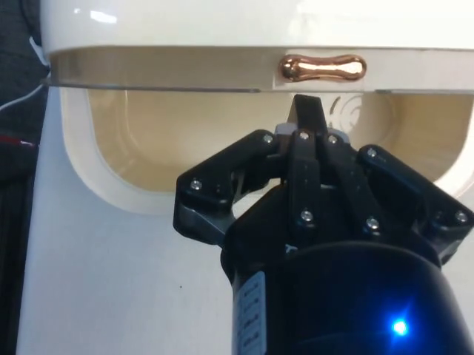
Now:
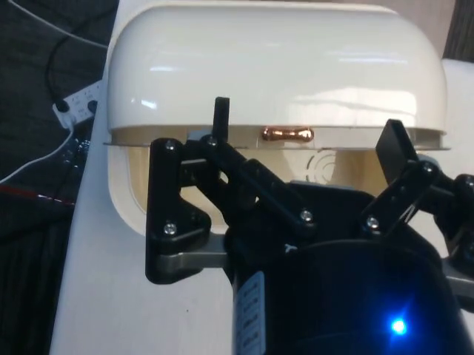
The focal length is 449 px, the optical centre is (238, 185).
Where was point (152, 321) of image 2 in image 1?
[138, 299]
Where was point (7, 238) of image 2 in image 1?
out of view
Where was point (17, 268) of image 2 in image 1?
[1, 221]
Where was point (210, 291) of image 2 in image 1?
[208, 265]
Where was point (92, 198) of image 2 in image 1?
[57, 151]
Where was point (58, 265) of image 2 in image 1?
hidden
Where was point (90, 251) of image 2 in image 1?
[59, 217]
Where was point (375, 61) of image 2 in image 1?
out of view
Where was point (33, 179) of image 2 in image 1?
[13, 123]
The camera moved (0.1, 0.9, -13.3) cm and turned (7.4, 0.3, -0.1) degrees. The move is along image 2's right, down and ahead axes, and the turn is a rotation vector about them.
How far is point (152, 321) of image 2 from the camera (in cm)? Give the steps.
Same point in image 1: (138, 299)
Lens distortion: small
With the camera's turn undone = (138, 299) rotated by (-7.4, -0.3, 0.1) degrees = (131, 363)
Shift in y = 363 - 321 = 42 px
Pixels from centre = 363 - 185 = 178 px
Depth = (focal length · move down - pixels from centre · move ahead) / shift = (449 · 0.9 - 178 · (-13.3)) / 42 = (404.1 - (-2367.4)) / 42 = 2771.5 / 42 = 66.0 cm
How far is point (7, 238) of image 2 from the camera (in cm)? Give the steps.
Same point in image 1: out of view, so can't triangulate
Depth ≈ 102.0 cm
